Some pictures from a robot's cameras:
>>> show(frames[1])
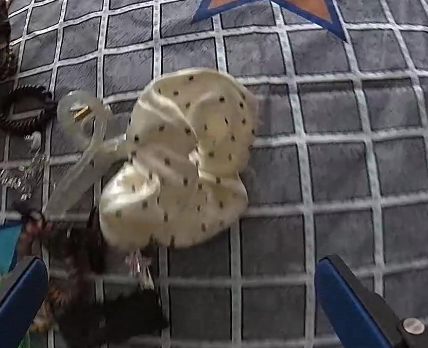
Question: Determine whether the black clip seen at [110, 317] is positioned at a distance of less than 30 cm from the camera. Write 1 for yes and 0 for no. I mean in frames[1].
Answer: 1

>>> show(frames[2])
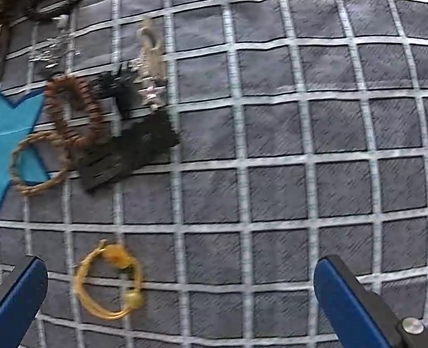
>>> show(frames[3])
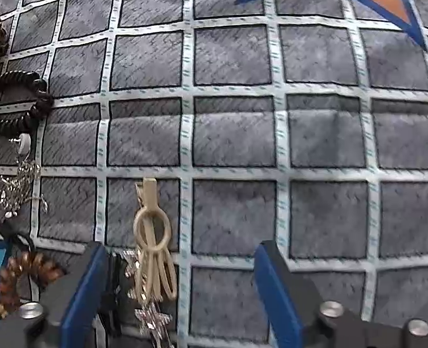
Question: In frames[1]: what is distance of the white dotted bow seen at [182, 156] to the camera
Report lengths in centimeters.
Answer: 13.4 cm

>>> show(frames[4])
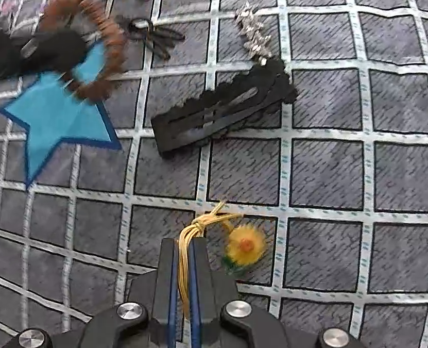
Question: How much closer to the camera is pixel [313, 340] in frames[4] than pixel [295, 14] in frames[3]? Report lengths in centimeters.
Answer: 7.1 cm

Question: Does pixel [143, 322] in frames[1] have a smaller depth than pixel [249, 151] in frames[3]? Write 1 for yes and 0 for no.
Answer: 0

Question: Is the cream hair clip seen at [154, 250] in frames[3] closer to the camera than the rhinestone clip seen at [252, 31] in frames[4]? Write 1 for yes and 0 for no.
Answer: 1

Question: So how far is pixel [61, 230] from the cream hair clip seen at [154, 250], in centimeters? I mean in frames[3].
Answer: 5.4 cm

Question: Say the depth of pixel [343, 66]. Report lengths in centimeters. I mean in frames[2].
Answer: 18.8 cm

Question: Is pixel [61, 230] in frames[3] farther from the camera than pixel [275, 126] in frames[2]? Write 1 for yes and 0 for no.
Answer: 0

